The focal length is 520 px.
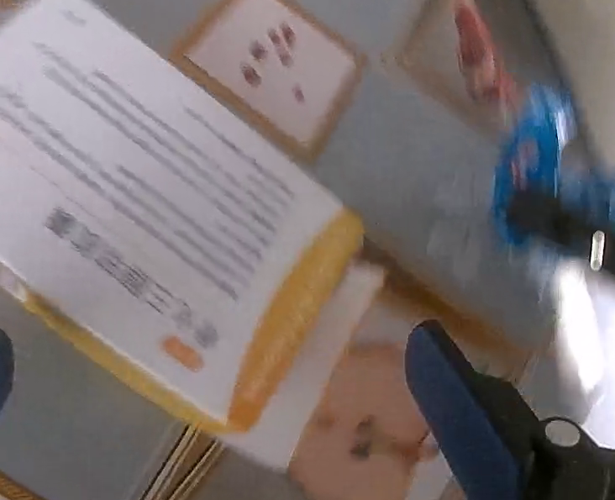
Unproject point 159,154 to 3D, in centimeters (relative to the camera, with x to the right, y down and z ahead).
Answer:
(-4.0, -2.6, 13.3)

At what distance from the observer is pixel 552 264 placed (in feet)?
0.861

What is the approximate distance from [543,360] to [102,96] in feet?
0.769

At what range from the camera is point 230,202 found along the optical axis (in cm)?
14.1

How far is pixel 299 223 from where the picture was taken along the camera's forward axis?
151 millimetres

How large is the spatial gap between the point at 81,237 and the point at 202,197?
0.115ft

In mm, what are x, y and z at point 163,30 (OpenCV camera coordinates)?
(-54, -85, 181)

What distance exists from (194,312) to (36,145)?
0.060 m

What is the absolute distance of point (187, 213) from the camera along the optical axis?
0.134m

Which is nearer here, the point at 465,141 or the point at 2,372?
the point at 2,372

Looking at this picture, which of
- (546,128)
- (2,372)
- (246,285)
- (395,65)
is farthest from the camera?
(395,65)

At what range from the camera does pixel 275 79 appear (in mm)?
203

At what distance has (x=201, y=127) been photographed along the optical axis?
5.55 inches

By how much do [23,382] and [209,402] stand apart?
5.7 centimetres

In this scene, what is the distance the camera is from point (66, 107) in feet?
0.398

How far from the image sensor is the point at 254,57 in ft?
0.655

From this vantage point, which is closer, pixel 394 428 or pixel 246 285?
pixel 246 285

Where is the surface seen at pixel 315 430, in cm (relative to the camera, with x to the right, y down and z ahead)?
(0.5, 6.5, 17.9)

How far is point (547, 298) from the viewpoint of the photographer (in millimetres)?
254

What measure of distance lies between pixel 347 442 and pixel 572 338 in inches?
6.14

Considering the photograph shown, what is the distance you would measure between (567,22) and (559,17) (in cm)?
3.2

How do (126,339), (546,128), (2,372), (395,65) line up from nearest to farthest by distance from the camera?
(2,372) → (126,339) → (546,128) → (395,65)

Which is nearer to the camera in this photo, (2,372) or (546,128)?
(2,372)
